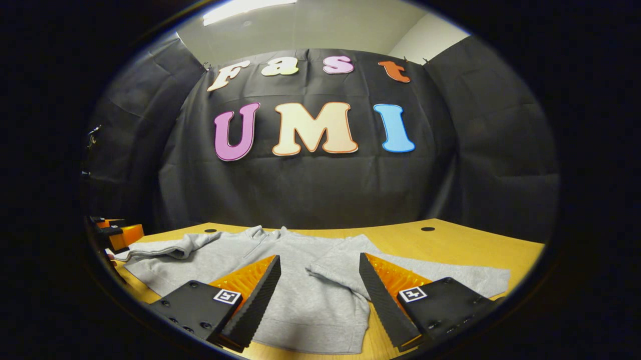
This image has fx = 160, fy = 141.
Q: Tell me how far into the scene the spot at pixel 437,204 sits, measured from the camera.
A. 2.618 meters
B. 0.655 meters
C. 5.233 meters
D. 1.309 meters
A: B.
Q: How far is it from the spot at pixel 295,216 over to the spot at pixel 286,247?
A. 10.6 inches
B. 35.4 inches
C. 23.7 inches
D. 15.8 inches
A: A.
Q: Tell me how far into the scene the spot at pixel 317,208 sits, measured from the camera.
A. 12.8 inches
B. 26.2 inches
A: B.
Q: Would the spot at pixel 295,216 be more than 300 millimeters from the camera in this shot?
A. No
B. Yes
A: B.
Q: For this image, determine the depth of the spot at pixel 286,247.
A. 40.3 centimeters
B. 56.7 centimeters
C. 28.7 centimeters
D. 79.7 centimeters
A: A.
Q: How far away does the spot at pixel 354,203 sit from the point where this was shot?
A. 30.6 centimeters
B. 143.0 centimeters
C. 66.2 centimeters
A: C.
